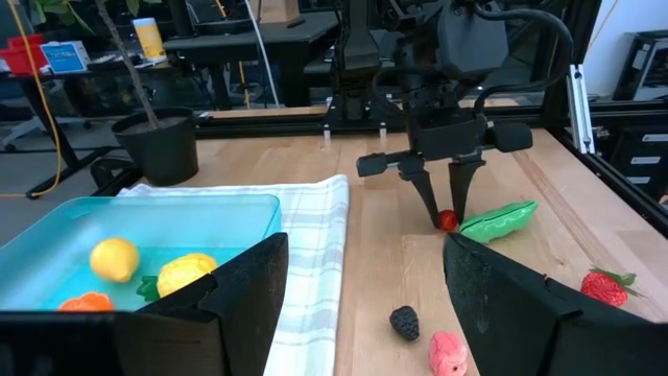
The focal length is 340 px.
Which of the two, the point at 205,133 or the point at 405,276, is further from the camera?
the point at 205,133

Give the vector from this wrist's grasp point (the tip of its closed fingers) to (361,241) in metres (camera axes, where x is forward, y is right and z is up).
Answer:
(0.279, 0.018, -0.038)

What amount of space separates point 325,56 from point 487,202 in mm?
683

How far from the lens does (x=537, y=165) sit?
50.9 cm

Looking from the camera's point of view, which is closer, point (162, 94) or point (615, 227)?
point (615, 227)

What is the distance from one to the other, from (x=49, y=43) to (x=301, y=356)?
7.496 ft

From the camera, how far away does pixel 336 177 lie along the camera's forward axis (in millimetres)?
483

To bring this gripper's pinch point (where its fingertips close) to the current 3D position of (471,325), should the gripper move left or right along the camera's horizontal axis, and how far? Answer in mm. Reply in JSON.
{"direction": "right", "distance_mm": 25}

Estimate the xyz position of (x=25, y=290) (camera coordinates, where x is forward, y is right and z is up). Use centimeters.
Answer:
(33.8, -31.5, -10.0)

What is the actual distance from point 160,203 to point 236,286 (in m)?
0.355

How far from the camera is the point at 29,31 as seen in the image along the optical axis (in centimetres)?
188.9

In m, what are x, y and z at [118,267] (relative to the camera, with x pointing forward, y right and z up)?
(0.335, -0.219, -0.076)

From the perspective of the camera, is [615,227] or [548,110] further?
[548,110]

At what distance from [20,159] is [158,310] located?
3.814 m

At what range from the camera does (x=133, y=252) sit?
35.1 cm

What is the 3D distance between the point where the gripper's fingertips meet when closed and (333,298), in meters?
0.215

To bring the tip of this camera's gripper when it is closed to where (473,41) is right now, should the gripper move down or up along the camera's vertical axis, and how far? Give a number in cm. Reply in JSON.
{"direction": "up", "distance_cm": 14.2}

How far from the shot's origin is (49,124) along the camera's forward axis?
2.237m

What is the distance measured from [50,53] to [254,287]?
2.363m

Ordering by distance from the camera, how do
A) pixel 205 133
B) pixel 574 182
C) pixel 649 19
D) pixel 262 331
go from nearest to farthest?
1. pixel 262 331
2. pixel 574 182
3. pixel 205 133
4. pixel 649 19

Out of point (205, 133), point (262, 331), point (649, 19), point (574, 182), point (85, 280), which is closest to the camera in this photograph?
point (262, 331)

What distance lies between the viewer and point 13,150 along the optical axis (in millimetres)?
2955

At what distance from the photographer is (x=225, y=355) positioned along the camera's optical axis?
0.063 m

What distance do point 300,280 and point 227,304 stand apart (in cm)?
28.3

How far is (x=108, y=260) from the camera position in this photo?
1.096 ft

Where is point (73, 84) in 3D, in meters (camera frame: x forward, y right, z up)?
(3.312, -2.611, 1.066)

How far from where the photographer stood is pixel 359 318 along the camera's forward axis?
0.987ft
